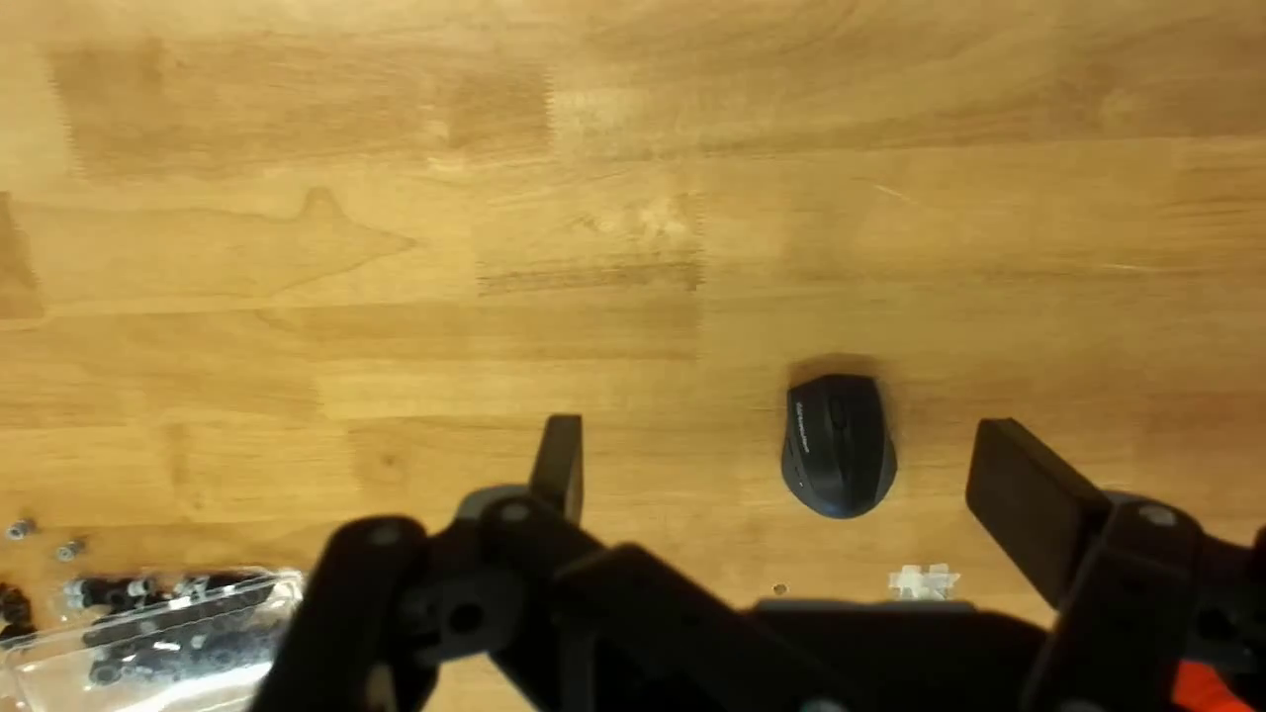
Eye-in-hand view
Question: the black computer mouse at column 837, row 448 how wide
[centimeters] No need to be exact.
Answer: 7 centimeters

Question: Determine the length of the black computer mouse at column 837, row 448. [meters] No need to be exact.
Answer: 0.09 meters

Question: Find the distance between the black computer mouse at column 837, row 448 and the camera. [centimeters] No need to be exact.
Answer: 44 centimeters

